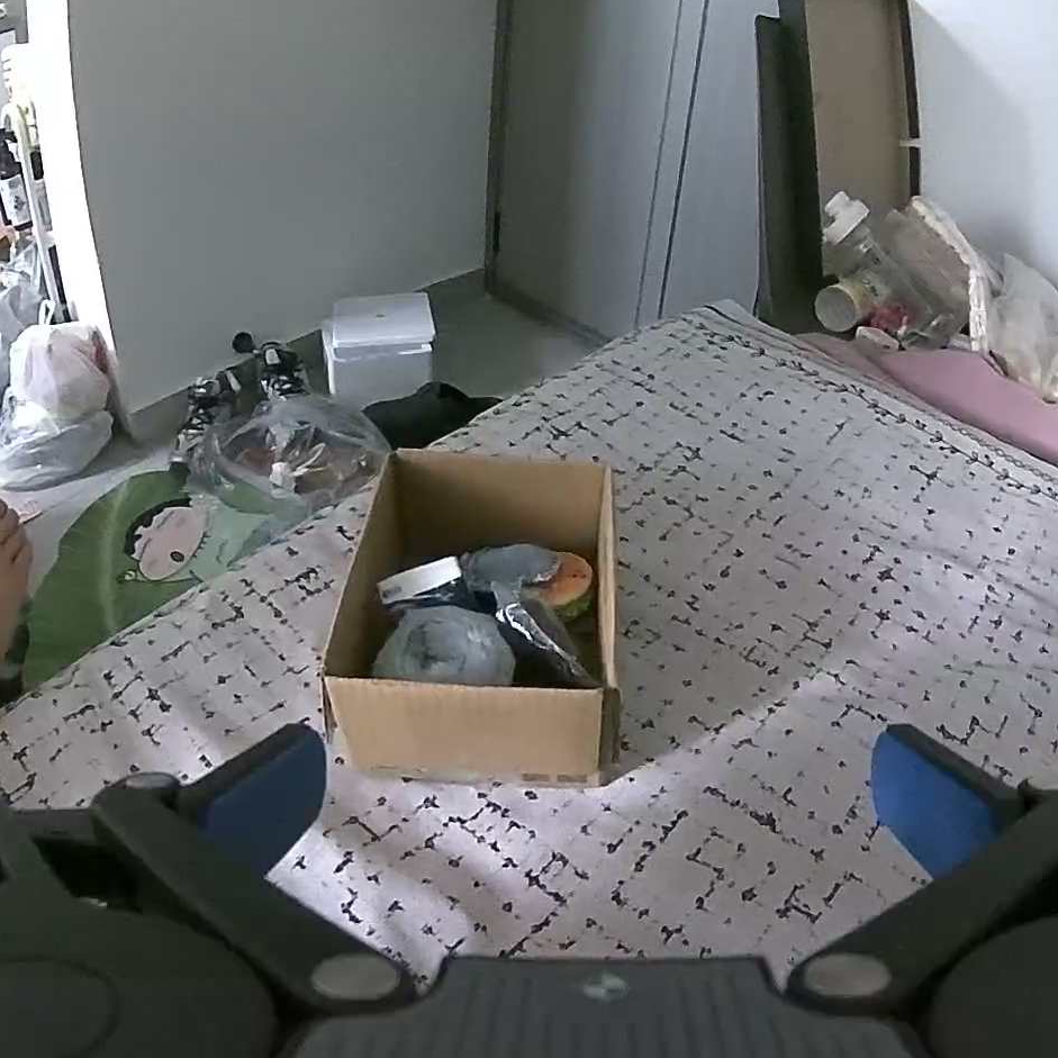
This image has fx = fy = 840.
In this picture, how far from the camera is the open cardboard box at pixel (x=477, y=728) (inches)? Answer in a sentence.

The open cardboard box at pixel (x=477, y=728) lies at roughly 16.7 in from the camera.

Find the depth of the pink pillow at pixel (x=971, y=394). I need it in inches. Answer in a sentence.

The distance between the lens and the pink pillow at pixel (x=971, y=394) is 33.4 in.

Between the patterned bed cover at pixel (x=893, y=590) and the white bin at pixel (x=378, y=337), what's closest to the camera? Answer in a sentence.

Weighing the patterned bed cover at pixel (x=893, y=590) against the white bin at pixel (x=378, y=337) for camera distance, the nearer is the patterned bed cover.

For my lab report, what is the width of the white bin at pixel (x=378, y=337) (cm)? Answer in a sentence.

The true width of the white bin at pixel (x=378, y=337) is 20.1 cm.

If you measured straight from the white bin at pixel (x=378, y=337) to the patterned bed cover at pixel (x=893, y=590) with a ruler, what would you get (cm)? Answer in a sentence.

Measured in 3D, the distance from the white bin at pixel (x=378, y=337) to the patterned bed cover at pixel (x=893, y=590) is 113.8 cm.

